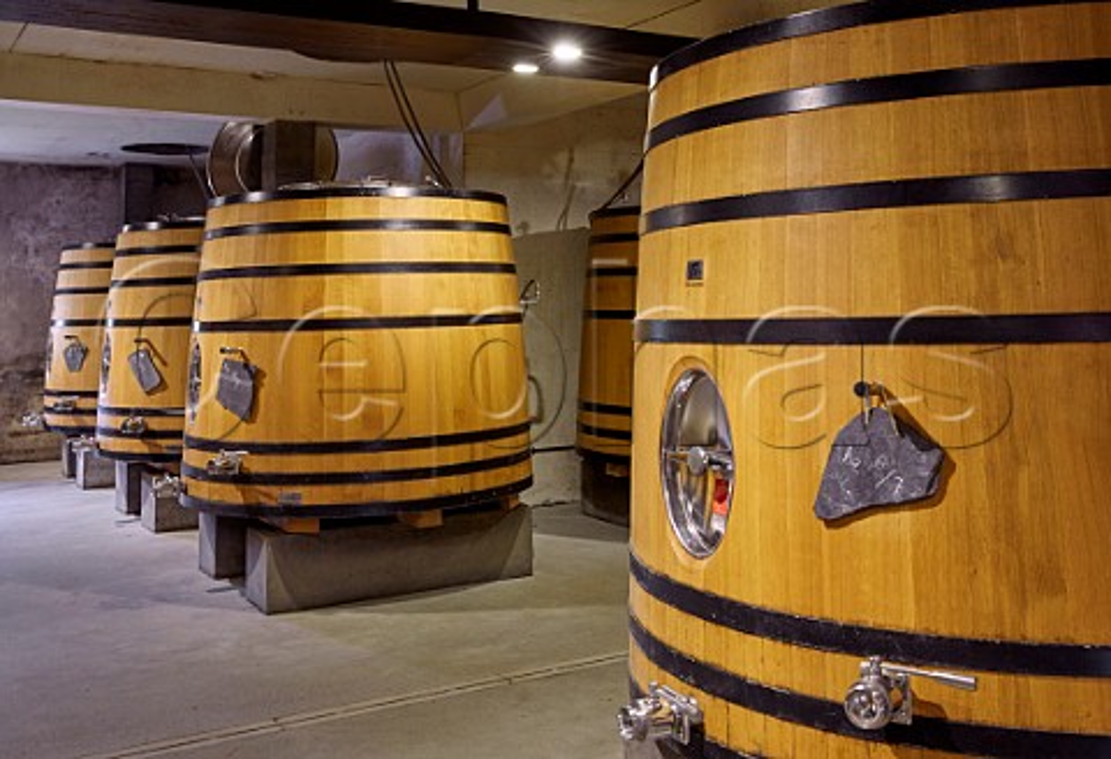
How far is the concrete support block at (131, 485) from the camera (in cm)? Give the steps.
Opposite edges: (130, 462), (125, 515)
Physical size ~ 35.6 cm
Size in pixels = sqrt((130 - 125)**2 + (515 - 462)**2) = 53 px
Focal length ~ 1150 px
Distance from the camera = focal length * physical size / size in pixels = 1150 * 35.6 / 53 = 772.5 cm
